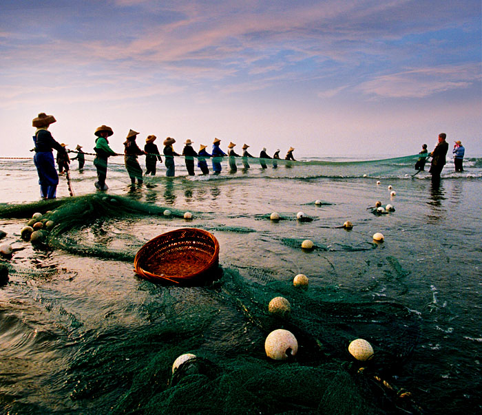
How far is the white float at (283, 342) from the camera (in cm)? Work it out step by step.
Opposite edges: (264, 345), (298, 345)
Real size ~ 26.2 cm
Apparent size = 298 - 264 = 34 px
Focal length ~ 310 px
Depth = focal length * real size / apparent size = 310 * 26.2 / 34 = 238.9 cm
